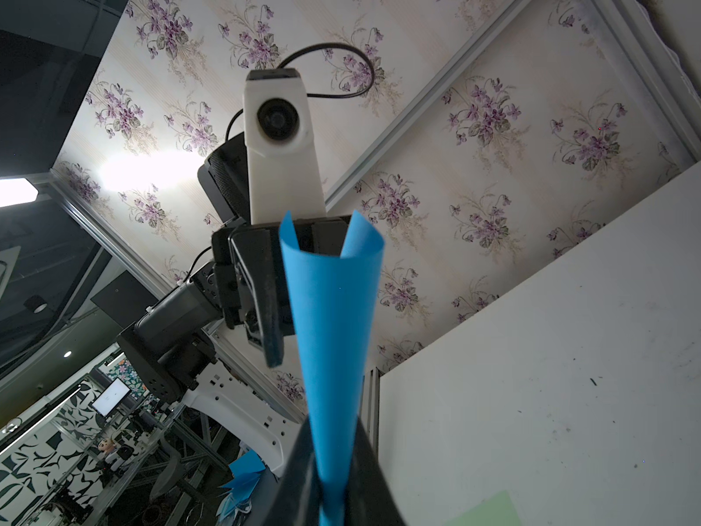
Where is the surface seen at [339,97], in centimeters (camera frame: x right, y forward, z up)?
(-2.5, 59.0, 30.9)

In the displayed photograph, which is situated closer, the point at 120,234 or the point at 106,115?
the point at 106,115

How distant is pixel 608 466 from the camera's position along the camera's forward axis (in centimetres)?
32.8

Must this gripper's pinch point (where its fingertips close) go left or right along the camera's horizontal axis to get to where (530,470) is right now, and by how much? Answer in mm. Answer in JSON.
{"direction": "right", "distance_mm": 220}

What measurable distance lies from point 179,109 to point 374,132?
430 millimetres

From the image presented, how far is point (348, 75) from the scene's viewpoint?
57.7 cm

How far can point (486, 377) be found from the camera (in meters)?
0.520

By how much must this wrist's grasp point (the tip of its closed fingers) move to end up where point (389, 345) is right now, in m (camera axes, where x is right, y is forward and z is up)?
(0.103, 0.678, -0.147)

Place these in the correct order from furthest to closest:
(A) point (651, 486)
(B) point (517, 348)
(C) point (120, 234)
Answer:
(C) point (120, 234)
(B) point (517, 348)
(A) point (651, 486)

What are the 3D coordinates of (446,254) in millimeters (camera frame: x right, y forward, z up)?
(211, 683, 18)

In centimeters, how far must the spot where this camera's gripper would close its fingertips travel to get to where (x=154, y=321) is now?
41.0

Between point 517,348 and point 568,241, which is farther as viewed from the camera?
point 568,241

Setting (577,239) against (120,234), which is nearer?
(577,239)

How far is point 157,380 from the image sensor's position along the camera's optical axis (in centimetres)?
40.4

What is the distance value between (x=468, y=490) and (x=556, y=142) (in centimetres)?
57.4

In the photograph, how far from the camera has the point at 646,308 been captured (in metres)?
0.420

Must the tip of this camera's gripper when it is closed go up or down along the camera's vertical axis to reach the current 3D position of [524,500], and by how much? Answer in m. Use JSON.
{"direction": "down", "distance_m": 0.202}

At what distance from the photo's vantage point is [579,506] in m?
0.320

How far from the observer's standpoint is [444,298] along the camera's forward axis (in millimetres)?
715

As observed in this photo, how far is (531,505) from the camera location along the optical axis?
0.347 metres

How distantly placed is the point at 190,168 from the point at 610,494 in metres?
0.834

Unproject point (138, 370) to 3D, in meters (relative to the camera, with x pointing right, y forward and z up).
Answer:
(-0.309, 0.402, -0.145)

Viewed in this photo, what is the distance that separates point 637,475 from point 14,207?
1.101 metres

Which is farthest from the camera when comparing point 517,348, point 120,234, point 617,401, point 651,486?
point 120,234

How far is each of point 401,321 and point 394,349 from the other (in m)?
0.078

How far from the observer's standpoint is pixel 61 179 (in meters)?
0.688

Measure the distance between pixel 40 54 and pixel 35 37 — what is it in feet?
0.690
